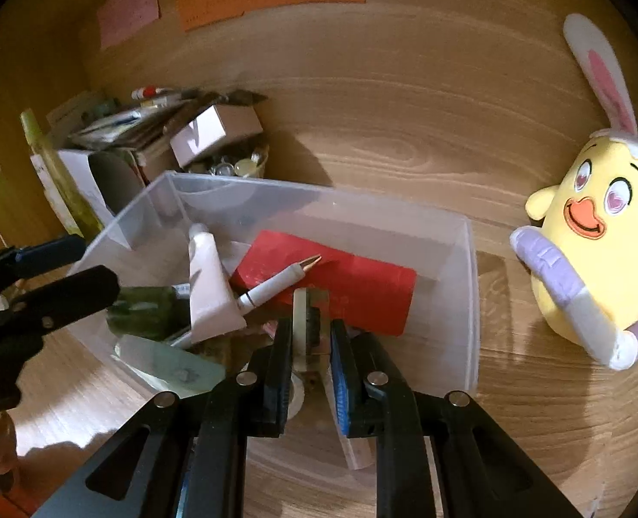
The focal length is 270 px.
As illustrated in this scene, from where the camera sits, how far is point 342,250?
209mm

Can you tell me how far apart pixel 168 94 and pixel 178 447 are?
1.081 feet

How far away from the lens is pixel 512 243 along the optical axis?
0.186m

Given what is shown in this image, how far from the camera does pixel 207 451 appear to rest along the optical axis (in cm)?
4.4

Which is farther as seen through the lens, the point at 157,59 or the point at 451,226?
the point at 157,59

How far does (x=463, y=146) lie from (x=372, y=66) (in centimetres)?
11.5

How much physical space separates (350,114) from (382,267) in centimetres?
15.7

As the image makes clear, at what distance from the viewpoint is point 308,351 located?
4.07 inches

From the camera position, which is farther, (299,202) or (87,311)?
(299,202)

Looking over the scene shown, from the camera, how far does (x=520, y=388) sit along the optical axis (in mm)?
140

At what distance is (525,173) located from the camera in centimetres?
20.1

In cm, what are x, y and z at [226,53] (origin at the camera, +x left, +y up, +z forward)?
(9.6, 22.3, 21.0)

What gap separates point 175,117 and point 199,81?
0.090 meters

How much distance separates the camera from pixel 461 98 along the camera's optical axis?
182mm

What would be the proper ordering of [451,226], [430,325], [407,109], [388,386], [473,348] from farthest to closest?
[407,109] → [430,325] → [451,226] → [473,348] → [388,386]

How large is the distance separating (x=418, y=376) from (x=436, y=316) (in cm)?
5.1

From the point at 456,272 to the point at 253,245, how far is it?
0.487 feet

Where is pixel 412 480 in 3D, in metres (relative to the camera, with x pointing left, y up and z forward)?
(-0.020, -0.047, 0.039)

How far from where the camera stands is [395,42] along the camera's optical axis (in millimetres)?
166

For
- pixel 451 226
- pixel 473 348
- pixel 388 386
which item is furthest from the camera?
pixel 451 226

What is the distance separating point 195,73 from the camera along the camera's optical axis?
0.767 ft

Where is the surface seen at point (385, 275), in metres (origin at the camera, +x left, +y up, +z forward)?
(-0.046, -0.011, 0.180)

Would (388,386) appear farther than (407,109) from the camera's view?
No
